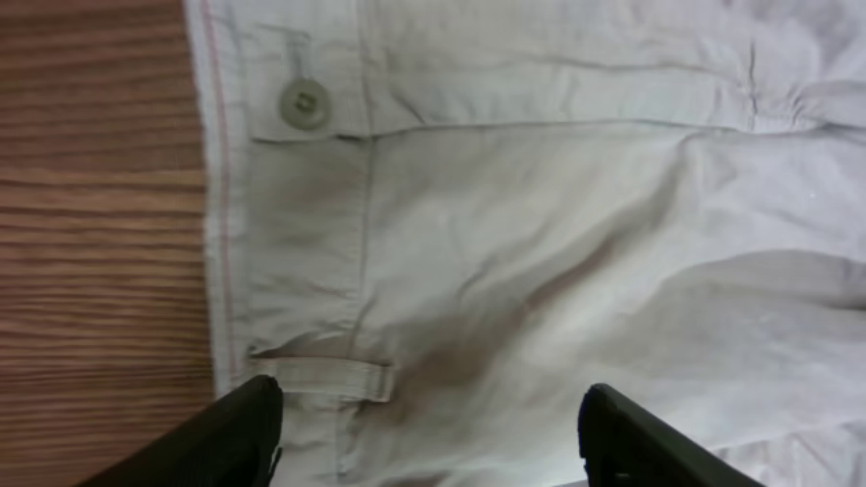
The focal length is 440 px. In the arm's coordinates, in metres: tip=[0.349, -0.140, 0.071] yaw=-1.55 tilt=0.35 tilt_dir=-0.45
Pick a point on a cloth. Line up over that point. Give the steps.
Cloth: at (560, 218)
Spot straight below the gripper: (400, 306)
Gap right in the image ~ 0.062 m
Gap up in the image ~ 0.033 m
Image right, in the arm's axes = (cos(yaw), sin(yaw)) = (cos(-1.55), sin(-1.55)) = (0.021, -1.000)
Image up, in the arm's axes = (-sin(yaw), cos(yaw)) = (1.000, 0.021)
Move = gap right * image right + gap up * image up = 0.062 * (0.021, -1.000) + 0.033 * (1.000, 0.021) = (0.034, -0.061) m
New position = tip + move = (0.349, -0.140) + (0.034, -0.061) = (0.383, -0.201) m
Distance to move = sqrt(0.034**2 + (-0.061)**2) = 0.070 m
Lined up before the move (within 0.02 m)? 0.070 >= 0.02, so no
